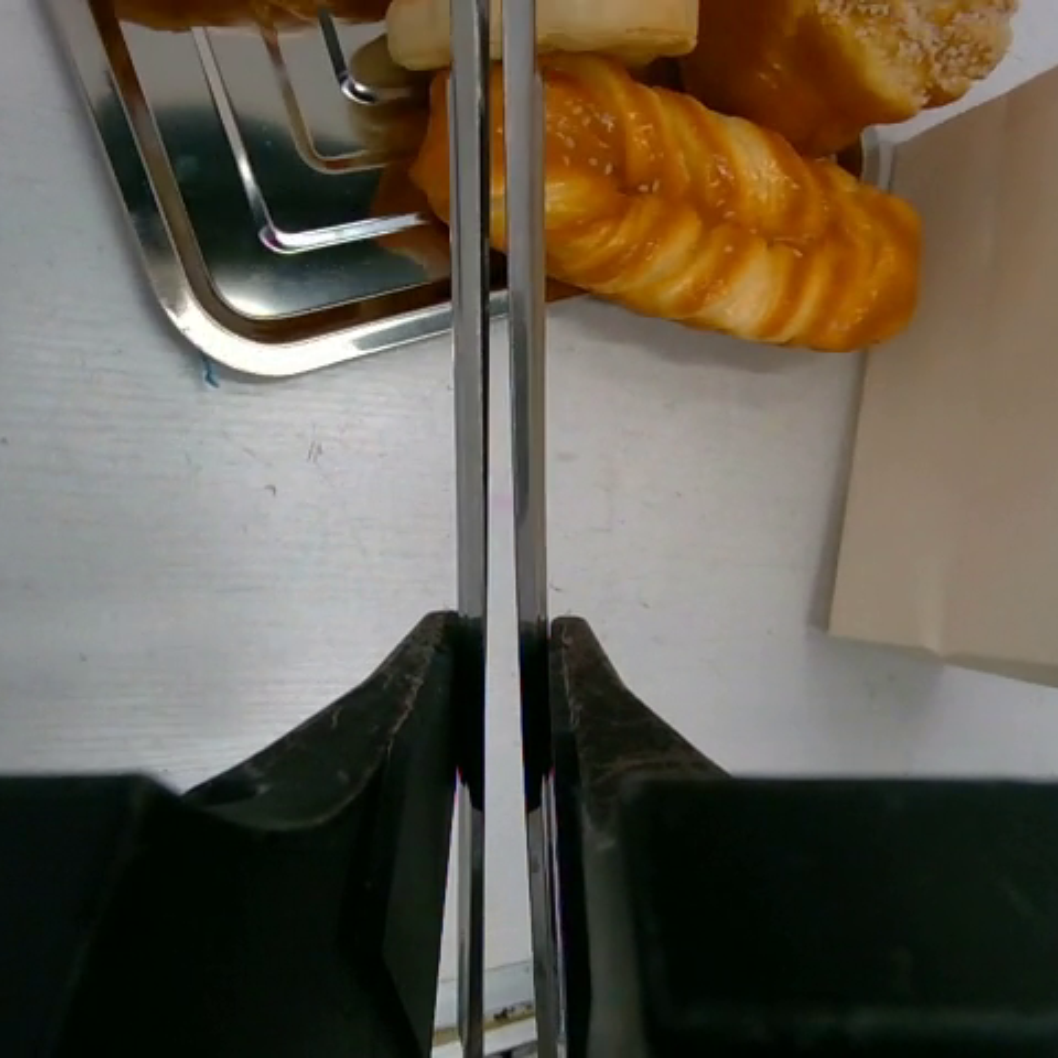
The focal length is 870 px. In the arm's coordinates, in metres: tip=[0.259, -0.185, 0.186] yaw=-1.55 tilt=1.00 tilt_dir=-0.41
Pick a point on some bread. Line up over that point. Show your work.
Bread: at (684, 214)
Going straight down, the gripper lands at: (253, 583)
Gap right in the image ≈ 0.145 m
Gap up in the image ≈ 0.136 m
Image right, in the arm's axes = (cos(yaw), sin(yaw)) = (cos(-1.55), sin(-1.55)) = (0.021, -1.000)
Image up, in the arm's axes = (-sin(yaw), cos(yaw)) = (1.000, 0.021)
Move = gap right × image right + gap up × image up = 0.145 × (0.021, -1.000) + 0.136 × (1.000, 0.021) = (0.139, -0.142) m
Target = tip + move = (0.259, -0.185) + (0.139, -0.142) = (0.398, -0.327) m
Distance to move = √(0.139² + (-0.142)²) = 0.199 m
Already lined up (within 0.02 m)? 0.199 ≥ 0.02, so no
